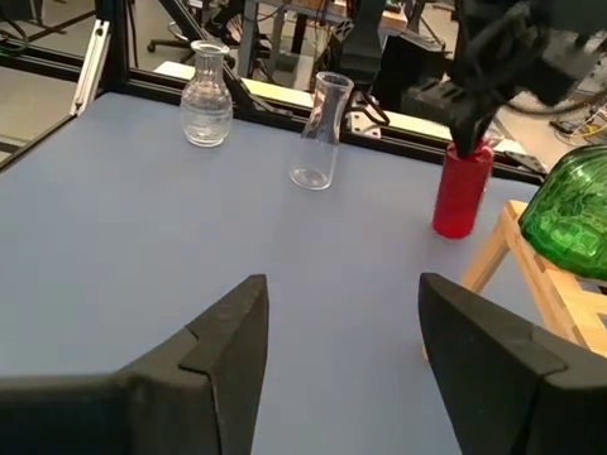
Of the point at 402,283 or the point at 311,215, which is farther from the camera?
the point at 311,215

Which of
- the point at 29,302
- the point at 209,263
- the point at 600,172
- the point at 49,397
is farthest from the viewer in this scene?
the point at 209,263

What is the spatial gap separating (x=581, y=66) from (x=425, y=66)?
2574mm

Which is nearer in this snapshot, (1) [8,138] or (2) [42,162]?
(2) [42,162]

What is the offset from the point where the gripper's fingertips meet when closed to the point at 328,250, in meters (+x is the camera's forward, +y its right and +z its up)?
(0.354, 0.018, -0.008)

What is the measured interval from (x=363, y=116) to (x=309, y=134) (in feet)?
0.70

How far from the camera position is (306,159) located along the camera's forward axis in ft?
1.83

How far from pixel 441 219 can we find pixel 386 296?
16.1 cm

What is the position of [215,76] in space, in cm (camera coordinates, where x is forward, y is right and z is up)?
(54.9, -11.8, 20.3)

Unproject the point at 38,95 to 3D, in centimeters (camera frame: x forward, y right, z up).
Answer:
(234.5, -153.8, 76.8)

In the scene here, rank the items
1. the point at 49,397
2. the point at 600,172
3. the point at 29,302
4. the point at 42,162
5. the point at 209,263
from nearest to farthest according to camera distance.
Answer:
the point at 49,397 → the point at 600,172 → the point at 29,302 → the point at 209,263 → the point at 42,162

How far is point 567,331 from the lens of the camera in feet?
0.67

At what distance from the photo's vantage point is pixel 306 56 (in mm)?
3263

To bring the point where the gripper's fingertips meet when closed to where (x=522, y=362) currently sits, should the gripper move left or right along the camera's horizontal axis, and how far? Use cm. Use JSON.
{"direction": "right", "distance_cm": 2.5}

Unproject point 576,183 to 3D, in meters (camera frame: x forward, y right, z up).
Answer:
(0.225, 0.150, 0.024)

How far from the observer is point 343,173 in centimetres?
60.3

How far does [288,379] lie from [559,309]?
0.664 ft

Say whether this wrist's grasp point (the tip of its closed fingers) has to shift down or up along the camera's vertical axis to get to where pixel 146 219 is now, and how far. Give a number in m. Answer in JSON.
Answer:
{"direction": "up", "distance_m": 0.027}

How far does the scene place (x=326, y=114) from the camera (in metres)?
0.52

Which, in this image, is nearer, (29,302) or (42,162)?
(29,302)

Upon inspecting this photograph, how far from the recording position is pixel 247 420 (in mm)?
84

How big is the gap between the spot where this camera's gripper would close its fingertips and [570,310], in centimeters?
16.0

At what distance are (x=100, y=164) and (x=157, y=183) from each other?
0.08 m

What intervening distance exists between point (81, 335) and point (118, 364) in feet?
0.14

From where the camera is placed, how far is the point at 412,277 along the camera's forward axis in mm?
457

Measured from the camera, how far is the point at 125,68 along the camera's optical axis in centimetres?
66.3

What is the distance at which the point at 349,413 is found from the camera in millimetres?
318
